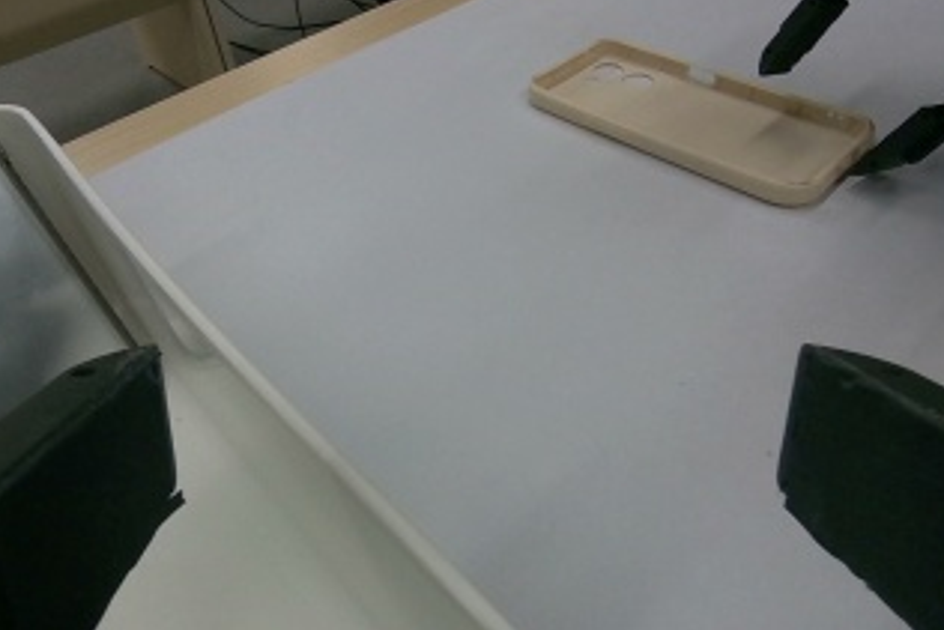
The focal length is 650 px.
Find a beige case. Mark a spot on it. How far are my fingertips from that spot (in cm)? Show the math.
Where the fingertips would meet: at (478, 366), depth ~ 11.4 cm
Beige case: at (769, 141), depth ~ 34.1 cm
Forward = object depth - fingertip depth = 34.1 - 11.4 = 22.7 cm
Right of the fingertips ~ 17.3 cm
Down from the fingertips ~ -10.3 cm
Distance = sqrt(forward**2 + right**2 + down**2) = sqrt(22.7**2 + 17.3**2 + (-10.3)**2) = 30.3 cm
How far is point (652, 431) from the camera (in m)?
0.227
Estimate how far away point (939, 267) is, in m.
0.270
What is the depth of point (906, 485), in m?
0.070
